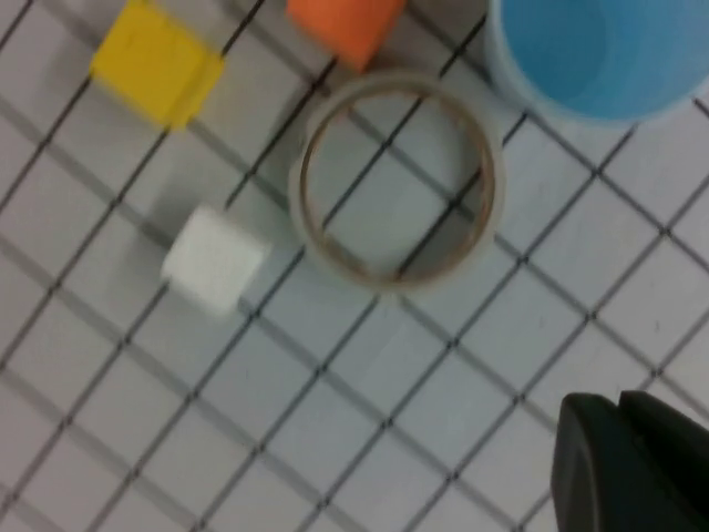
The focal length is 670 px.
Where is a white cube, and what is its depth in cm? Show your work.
Pixel: (211, 265)
Opposite edges: (189, 298), (235, 225)
Size in pixels = √((235 − 189)² + (298 − 225)²) = 86 px
True size ≈ 3.8 cm
Distance from the camera = focal length × true size / size in pixels = 670 × 3.8 / 86 = 29.6 cm
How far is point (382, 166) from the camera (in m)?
0.30
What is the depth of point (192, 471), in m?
0.33
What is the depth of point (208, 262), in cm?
28.6
